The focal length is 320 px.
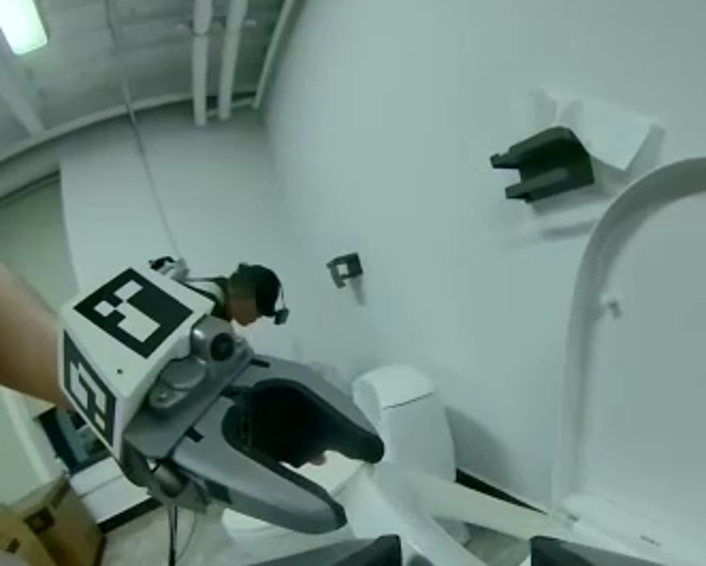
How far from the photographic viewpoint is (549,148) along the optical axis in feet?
1.700

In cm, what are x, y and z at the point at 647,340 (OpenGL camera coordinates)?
(37.5, -5.5, -29.9)

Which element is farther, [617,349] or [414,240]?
[414,240]

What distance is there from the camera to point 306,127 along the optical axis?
195.7 centimetres

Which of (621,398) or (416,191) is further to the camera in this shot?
(416,191)

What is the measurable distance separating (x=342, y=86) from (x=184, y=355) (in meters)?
1.535

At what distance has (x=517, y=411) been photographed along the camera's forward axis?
2.581ft

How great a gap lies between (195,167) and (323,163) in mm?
1444

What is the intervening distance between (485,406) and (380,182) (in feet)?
2.996

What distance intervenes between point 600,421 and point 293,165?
2.332 metres

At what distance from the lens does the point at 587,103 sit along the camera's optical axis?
0.484 m

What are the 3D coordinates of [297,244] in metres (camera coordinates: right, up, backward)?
(-0.419, 0.291, -2.606)

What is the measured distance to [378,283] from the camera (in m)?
1.472

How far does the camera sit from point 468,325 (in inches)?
37.03

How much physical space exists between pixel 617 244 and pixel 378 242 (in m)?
1.086

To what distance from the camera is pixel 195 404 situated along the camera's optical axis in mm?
187

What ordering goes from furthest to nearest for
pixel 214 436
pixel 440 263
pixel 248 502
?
pixel 440 263 → pixel 214 436 → pixel 248 502

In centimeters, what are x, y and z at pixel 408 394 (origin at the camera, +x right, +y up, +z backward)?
(14.2, -30.2, -84.6)

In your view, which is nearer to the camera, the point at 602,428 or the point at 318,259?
the point at 602,428

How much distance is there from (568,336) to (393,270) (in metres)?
0.952

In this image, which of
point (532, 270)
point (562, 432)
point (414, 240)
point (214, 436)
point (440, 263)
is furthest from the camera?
point (414, 240)

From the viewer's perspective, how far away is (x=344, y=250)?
69.57 inches

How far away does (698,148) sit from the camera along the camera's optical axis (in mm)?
319
